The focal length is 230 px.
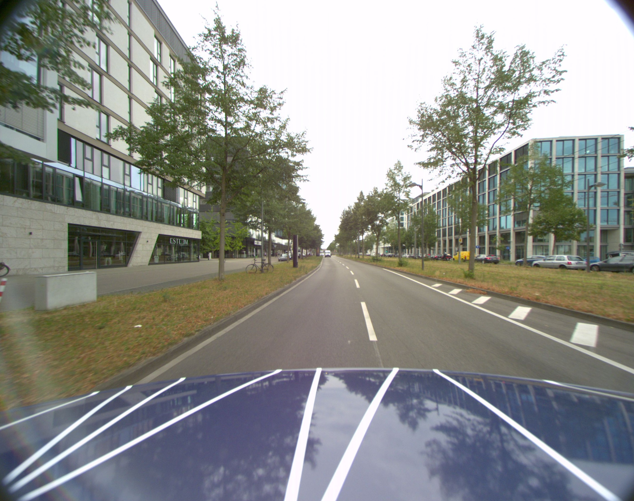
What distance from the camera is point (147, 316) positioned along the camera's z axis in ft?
17.9

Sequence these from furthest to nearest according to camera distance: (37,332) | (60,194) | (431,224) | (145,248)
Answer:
(431,224), (145,248), (60,194), (37,332)

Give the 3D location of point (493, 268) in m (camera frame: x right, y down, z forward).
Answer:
(15.17, 1.57, 19.32)

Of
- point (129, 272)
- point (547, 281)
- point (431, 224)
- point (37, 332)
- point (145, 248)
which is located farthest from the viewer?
point (431, 224)

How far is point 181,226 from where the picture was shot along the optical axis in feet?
95.3

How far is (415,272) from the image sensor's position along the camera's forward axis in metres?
14.7

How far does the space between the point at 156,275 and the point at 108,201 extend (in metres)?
14.1

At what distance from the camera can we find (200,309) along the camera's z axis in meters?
6.21

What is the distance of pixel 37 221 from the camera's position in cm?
1452

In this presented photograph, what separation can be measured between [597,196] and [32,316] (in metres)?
73.6

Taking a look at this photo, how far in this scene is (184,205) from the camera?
29.7 m

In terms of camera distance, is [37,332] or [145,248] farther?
[145,248]

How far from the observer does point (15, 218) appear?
13.5 metres

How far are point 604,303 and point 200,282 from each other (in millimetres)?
14982

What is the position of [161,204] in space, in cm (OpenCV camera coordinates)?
(-1724, -510, 2555)

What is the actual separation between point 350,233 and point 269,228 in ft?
114

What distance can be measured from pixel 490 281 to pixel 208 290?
42.5 feet

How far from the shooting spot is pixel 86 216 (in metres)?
17.5

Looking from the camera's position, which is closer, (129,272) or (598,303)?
(598,303)

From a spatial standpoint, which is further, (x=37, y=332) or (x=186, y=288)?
(x=186, y=288)

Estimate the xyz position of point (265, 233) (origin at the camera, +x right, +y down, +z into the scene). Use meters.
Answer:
(-3.92, -1.26, 17.55)

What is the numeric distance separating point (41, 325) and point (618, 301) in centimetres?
1490

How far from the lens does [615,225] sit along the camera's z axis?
43.5 m
